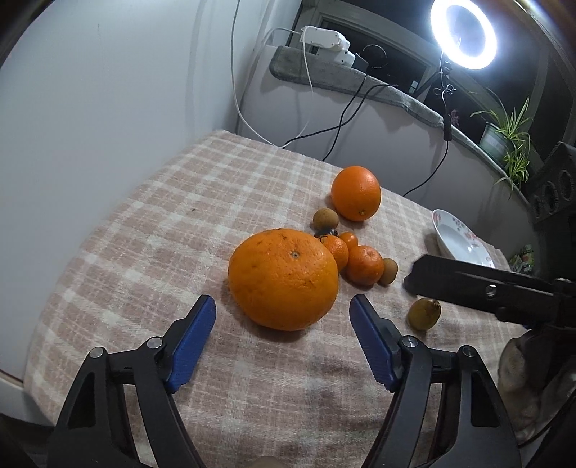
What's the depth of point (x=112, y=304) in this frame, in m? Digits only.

0.119

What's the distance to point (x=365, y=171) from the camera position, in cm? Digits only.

25.7

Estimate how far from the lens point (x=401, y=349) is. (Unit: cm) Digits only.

6.7

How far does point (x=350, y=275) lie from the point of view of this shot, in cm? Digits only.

19.4

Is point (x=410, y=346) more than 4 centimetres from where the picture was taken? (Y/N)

Y.

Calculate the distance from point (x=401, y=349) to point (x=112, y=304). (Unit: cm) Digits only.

17.5

